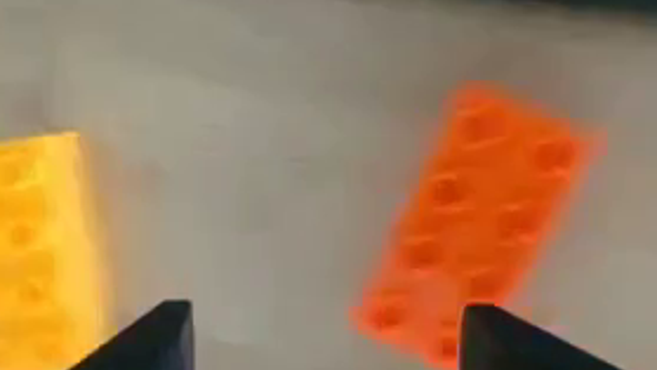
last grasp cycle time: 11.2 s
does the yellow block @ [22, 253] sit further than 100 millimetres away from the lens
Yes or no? yes
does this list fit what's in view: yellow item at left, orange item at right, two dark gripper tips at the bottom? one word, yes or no yes
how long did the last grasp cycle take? 11.2 s
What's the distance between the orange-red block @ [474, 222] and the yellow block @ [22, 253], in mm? 114
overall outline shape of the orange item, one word rectangular
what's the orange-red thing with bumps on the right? a studded toy brick
